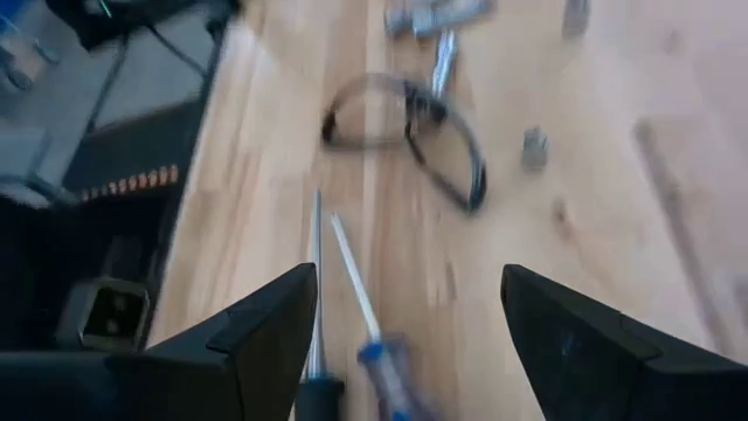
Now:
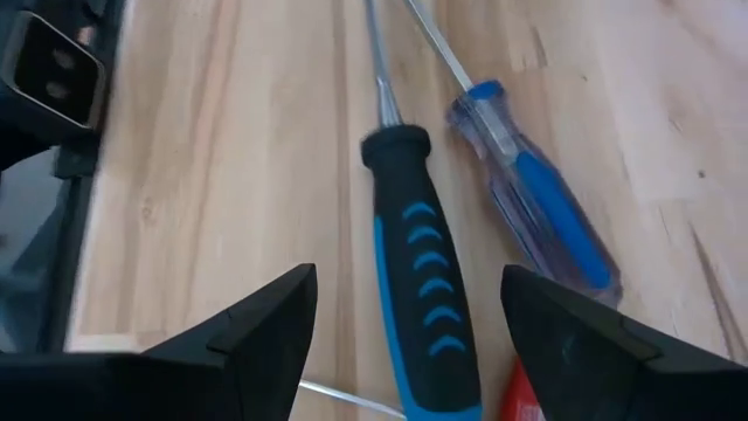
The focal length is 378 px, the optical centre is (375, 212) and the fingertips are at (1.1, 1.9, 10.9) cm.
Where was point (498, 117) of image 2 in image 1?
[394, 370]
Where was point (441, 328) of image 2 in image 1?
out of view
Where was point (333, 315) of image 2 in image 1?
out of view
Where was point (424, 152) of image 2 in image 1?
[337, 395]
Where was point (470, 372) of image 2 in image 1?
out of view
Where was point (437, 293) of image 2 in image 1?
out of view
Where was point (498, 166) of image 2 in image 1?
[386, 412]
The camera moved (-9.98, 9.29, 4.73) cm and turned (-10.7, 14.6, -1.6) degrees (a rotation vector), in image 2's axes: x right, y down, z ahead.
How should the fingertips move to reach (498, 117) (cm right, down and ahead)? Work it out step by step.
Same point in image 1: (394, 370)
Lens distortion: small
Without the rotation = (394, 370) rotated by (10.7, -14.6, 1.6) degrees = (295, 293)
Disparity in x = 295 - 498 = -203 px
Pixels from centre = 295 - 375 = -80 px
Depth = (focal length · move right - pixels from centre · move ahead) / disparity = (378 · (-9.98) - (-80) · 4.73) / (-203) = (-3772.44 - (-378.4)) / (-203) = -3394.04 / (-203) = 16.7 cm
Right of the camera = (x - centre x) · depth / focal length = (498 - 375) · 16.7 / 378 = 5.4 cm
Down from the camera = (y - centre y) · depth / focal length = (117 - 212) · 16.7 / 378 = -4.2 cm
Offset = (right, down, depth) - fingertips = (5.4, -4.2, 16.7) - (1.1, 1.9, 10.9) = (4.3, -6.1, 5.8) cm
Between the fingers? no
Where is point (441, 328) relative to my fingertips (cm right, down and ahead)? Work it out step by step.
Same point in image 1: out of view, so can't triangulate
Depth by eye ≈ 13.2 cm
Right of the camera = (x - centre x) · depth / focal length = (441 - 375) · 13.2 / 378 = 2.3 cm
Down from the camera = (y - centre y) · depth / focal length = (328 - 212) · 13.2 / 378 = 4.1 cm
Offset = (right, down, depth) - fingertips = (2.3, 4.1, 13.2) - (1.1, 1.9, 10.9) = (1.2, 2.2, 2.3) cm
Between the fingers? no
